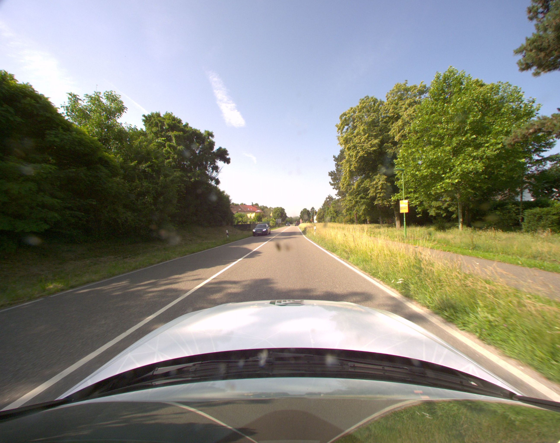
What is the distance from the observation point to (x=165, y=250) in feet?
43.3

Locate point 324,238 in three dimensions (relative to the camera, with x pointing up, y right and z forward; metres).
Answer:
(-1.23, 2.73, 14.20)

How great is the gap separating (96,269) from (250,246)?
7748 millimetres

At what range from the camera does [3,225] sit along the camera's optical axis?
6.79 meters

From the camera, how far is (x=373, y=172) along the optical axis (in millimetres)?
30156

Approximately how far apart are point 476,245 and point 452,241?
150 cm

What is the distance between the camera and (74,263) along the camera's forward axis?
9003 millimetres

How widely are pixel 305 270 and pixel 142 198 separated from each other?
12616mm

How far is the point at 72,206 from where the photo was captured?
9.30 metres

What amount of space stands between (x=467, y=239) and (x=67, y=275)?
55.1 feet

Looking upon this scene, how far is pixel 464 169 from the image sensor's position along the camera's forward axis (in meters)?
12.8

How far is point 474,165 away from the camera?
13.4 meters

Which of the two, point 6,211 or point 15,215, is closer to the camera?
point 6,211

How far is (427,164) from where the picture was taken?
15.4 meters

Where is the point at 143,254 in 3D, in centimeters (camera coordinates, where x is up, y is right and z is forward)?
(-181, -760, 1137)

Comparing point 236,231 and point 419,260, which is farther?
point 236,231

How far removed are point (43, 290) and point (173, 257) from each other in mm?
4962

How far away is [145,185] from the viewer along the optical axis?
1351 cm

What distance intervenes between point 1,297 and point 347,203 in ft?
95.1

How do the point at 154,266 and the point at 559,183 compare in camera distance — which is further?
the point at 559,183

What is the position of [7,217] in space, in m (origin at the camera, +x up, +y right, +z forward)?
(0.10, -9.51, 7.22)

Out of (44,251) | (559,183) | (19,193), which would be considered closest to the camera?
(19,193)

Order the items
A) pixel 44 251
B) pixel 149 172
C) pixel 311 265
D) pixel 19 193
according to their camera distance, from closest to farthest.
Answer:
1. pixel 311 265
2. pixel 19 193
3. pixel 44 251
4. pixel 149 172
